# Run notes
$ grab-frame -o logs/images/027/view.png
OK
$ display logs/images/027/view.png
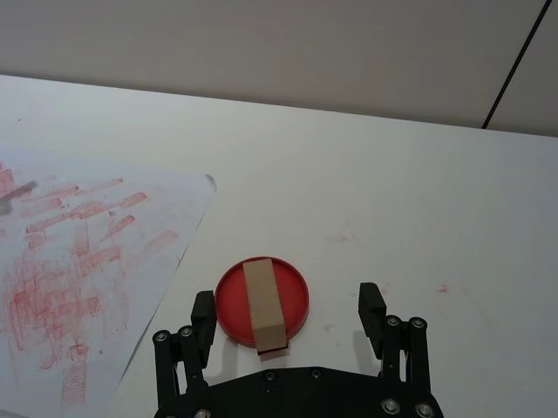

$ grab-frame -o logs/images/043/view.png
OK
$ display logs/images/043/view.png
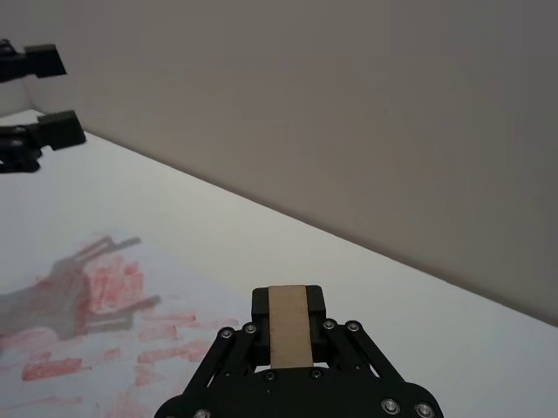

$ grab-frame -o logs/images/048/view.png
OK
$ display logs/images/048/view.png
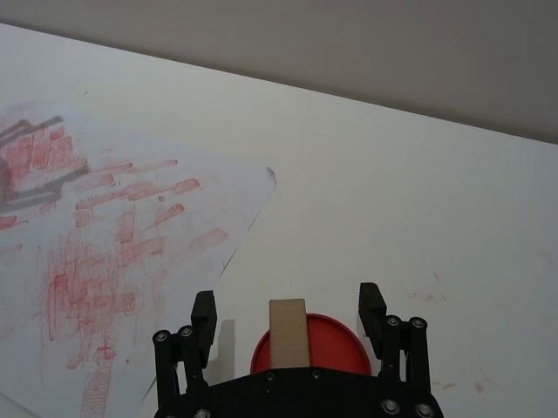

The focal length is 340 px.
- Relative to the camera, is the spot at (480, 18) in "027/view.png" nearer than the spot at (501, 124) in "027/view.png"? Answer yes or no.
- yes
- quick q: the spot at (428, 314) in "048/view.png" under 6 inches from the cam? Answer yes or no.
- no
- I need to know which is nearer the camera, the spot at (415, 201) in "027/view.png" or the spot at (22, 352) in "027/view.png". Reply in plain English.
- It's the spot at (22, 352) in "027/view.png".
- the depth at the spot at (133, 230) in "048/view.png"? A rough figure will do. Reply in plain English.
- It's roughly 10 inches from the lens.
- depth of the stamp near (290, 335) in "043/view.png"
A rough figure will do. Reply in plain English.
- Estimated at 6 inches.
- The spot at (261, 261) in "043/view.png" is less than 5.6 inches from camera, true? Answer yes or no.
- no
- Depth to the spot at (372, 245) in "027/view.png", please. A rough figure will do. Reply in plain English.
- Estimated at 11 inches.
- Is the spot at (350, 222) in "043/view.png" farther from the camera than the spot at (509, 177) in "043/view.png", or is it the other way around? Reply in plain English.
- That would be the spot at (350, 222) in "043/view.png".
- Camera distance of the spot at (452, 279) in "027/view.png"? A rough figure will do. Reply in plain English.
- About 11 inches from the camera.
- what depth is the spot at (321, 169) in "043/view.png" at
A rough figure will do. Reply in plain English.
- The spot at (321, 169) in "043/view.png" sits about 14 inches away.
